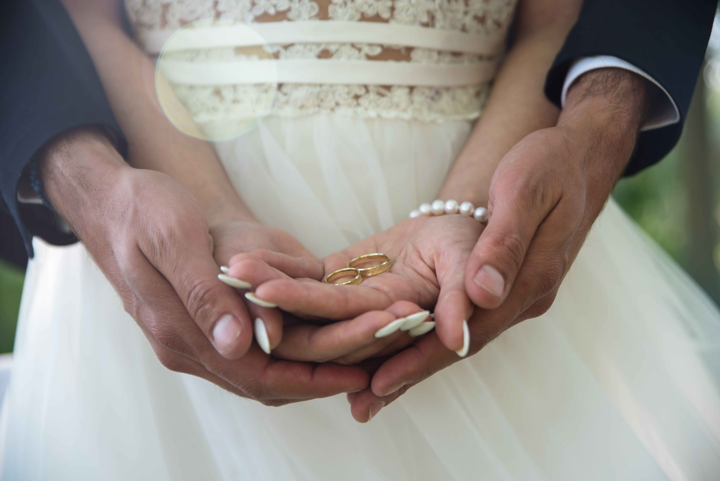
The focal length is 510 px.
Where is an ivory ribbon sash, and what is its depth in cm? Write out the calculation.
Location: (327, 37)
Opposite edges: (142, 34), (502, 37)
Span in the image = sqrt((502 - 142)^2 + (37 - 34)^2) = 360 px
Physical span ≈ 23.4 cm
Distance from the camera = focal length * physical span / span in the image = 510 * 23.4 / 360 = 33.1 cm
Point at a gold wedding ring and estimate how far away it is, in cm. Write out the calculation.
Location: (374, 268)
Opposite edges: (348, 266), (389, 263)
Span in the image = sqrt((389 - 348)^2 + (266 - 263)^2) = 41 px
Physical span ≈ 2.3 cm
Distance from the camera = focal length * physical span / span in the image = 510 * 2.3 / 41 = 28.6 cm
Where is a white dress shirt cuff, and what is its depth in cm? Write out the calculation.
Location: (656, 110)
Opposite edges: (573, 62), (678, 116)
Span in the image = sqrt((678 - 573)^2 + (116 - 62)^2) = 118 px
Physical span ≈ 7.4 cm
Distance from the camera = focal length * physical span / span in the image = 510 * 7.4 / 118 = 32.0 cm
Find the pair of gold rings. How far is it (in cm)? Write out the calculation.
Location: (360, 271)
Opposite edges: (325, 281), (389, 258)
Span in the image = sqrt((389 - 325)^2 + (281 - 258)^2) = 68 px
Physical span ≈ 3.6 cm
Distance from the camera = focal length * physical span / span in the image = 510 * 3.6 / 68 = 27.0 cm
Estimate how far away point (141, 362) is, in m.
0.289
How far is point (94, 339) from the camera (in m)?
0.294
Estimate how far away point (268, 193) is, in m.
0.327
